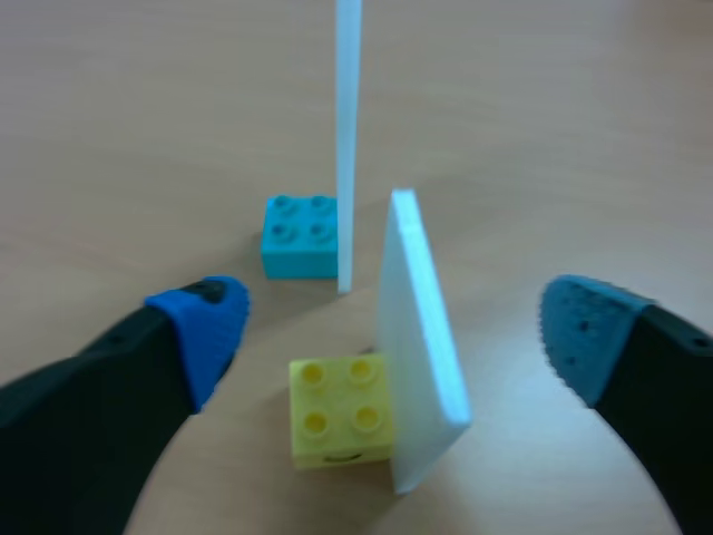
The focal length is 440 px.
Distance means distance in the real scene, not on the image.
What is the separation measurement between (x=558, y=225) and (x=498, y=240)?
1.35 inches

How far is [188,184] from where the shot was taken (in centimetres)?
21.4

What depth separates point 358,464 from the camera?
0.474 ft

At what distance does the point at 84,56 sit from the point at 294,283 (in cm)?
22.3

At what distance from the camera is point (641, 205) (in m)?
0.23

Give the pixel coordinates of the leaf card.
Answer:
(423, 347)

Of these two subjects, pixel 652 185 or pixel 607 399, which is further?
pixel 652 185

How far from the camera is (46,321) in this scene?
0.549 feet

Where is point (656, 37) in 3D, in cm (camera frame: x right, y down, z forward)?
(23.2, -18.7, 33.9)

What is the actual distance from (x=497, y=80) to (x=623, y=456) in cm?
23.6

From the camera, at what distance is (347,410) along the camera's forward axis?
0.13 metres

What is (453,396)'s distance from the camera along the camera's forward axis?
0.255 feet

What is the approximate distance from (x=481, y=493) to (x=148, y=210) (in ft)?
0.60

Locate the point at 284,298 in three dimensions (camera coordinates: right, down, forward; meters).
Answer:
(-0.031, 0.009, 0.180)

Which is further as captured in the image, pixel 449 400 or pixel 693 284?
pixel 693 284

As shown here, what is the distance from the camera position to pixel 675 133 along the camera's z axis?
26.7 cm

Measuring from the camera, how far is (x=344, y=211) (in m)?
0.14

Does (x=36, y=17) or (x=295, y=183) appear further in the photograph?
(x=36, y=17)
